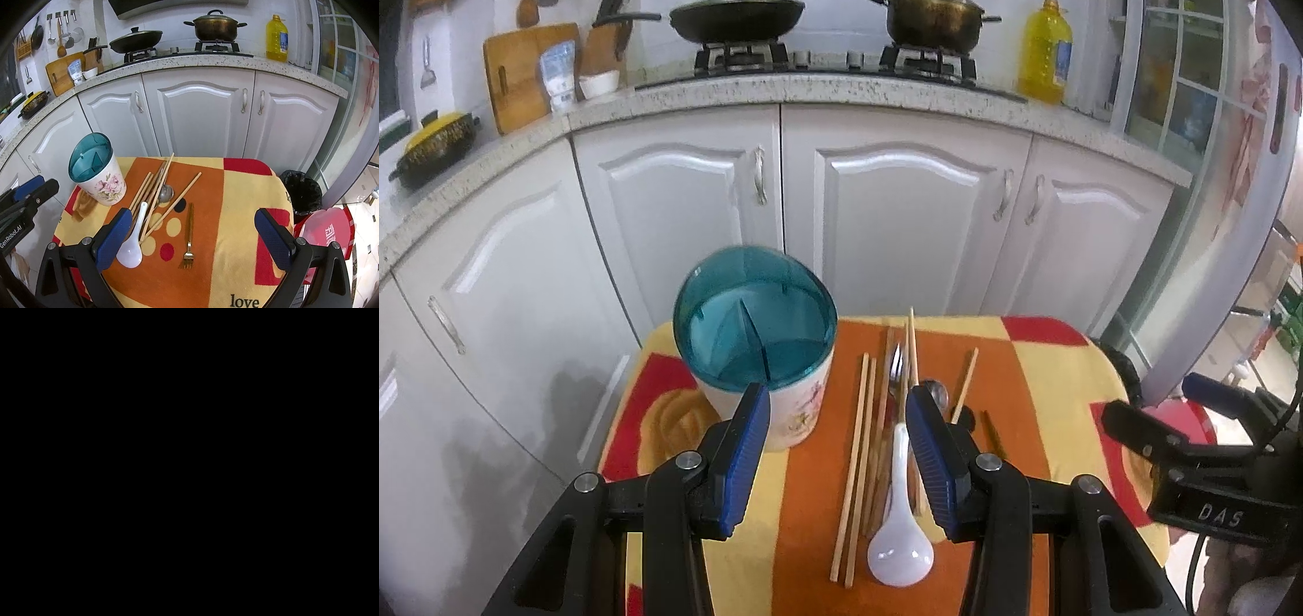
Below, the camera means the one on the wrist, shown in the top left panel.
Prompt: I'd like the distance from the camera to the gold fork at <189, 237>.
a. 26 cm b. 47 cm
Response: a. 26 cm

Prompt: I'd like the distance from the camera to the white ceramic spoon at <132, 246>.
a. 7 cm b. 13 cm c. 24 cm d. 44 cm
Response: c. 24 cm

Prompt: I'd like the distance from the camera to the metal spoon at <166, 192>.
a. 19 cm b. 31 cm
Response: b. 31 cm

